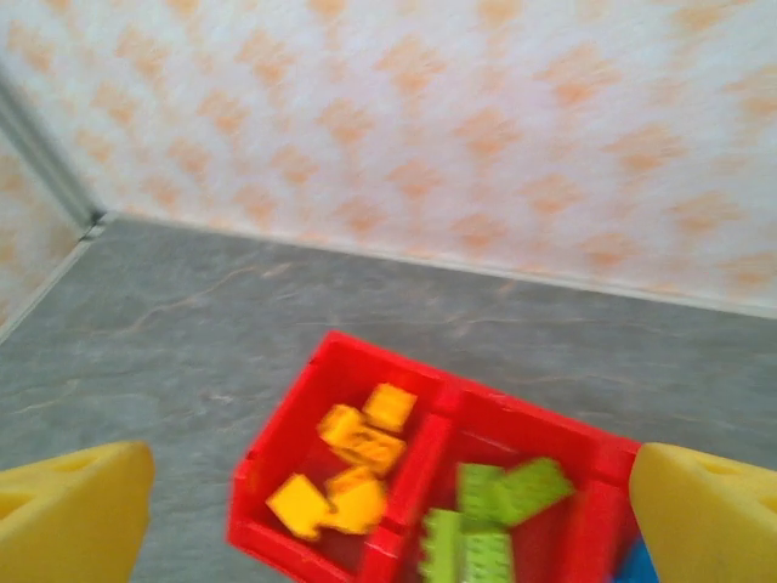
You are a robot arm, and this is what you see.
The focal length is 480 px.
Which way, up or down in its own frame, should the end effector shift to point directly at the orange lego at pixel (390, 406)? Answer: down
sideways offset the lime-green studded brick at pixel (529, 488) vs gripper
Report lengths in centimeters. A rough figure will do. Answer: right 10 cm
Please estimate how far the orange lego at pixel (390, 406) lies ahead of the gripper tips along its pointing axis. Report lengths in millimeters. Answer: 256 mm
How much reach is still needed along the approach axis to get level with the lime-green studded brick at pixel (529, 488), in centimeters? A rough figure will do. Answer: 19 cm
